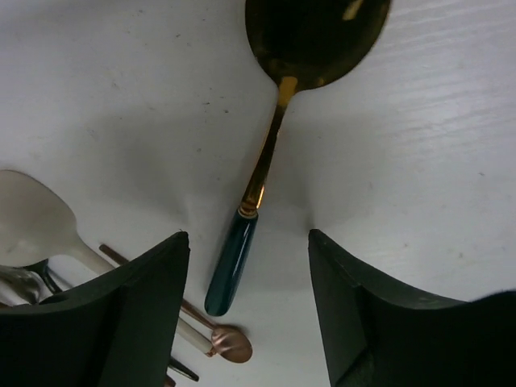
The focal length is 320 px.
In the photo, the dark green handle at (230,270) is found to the left of the gripper.
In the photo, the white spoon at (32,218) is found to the left of the gripper.
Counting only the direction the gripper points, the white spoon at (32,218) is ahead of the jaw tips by 0.3 in.
